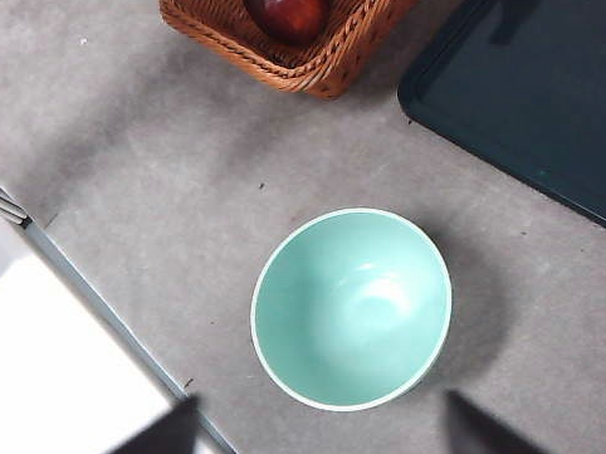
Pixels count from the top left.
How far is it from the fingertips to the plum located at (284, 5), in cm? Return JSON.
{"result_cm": 38.1}

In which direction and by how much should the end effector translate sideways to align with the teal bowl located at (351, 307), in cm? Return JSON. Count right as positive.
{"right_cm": 2.1}

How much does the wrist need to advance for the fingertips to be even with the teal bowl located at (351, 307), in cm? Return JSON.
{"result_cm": 23.6}

